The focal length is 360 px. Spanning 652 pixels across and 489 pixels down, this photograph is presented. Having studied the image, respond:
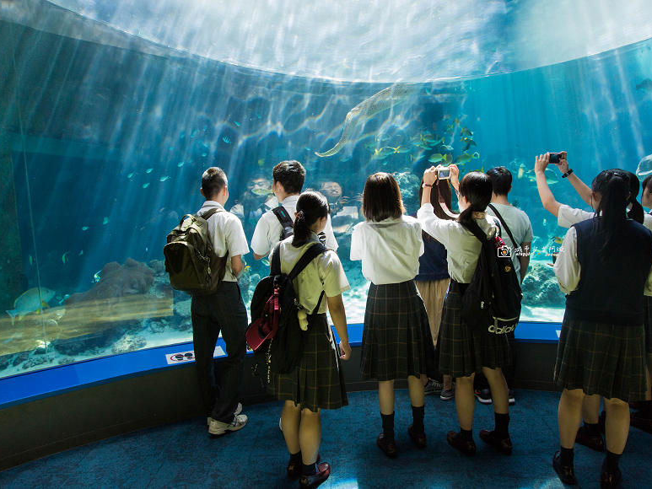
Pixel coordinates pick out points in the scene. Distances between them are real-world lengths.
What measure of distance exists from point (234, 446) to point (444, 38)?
790 centimetres

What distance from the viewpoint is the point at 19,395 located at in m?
2.62

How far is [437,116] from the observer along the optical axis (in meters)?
9.28

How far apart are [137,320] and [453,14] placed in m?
8.25

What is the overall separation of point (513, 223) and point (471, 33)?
621cm

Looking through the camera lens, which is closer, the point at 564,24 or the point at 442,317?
the point at 442,317

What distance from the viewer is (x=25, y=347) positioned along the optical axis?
5626 mm

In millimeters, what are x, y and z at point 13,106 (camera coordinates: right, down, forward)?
(-4084, -1809, 4903)

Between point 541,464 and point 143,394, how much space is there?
2976mm

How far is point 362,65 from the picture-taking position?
26.4 feet

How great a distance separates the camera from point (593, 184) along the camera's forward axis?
1948 mm

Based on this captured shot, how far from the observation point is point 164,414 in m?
3.07

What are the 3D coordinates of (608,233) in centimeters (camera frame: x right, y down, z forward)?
(142, -6, 174)

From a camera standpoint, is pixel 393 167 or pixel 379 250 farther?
pixel 393 167

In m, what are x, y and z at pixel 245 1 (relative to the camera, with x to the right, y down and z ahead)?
(-1.38, -4.21, 6.29)

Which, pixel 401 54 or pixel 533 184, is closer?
pixel 401 54

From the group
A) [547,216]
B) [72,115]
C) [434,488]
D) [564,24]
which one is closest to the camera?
[434,488]

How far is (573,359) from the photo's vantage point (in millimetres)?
1967

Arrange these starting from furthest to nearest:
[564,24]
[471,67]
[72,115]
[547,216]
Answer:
[547,216] > [471,67] > [564,24] > [72,115]

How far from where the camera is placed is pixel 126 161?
8.66m

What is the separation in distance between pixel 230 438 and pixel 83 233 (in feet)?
20.3

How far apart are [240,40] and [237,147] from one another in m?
2.93

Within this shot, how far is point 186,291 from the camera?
2.68m
